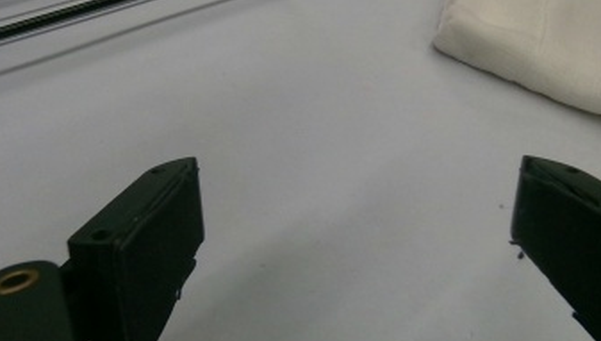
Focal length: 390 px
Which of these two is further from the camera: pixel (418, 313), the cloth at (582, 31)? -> The cloth at (582, 31)
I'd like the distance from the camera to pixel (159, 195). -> Approximately 3.1 inches
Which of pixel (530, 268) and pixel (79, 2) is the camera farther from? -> Pixel (79, 2)
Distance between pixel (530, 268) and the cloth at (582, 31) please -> Approximately 5.5 inches
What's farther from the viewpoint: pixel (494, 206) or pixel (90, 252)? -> Pixel (494, 206)
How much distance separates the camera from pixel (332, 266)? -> Approximately 5.4 inches
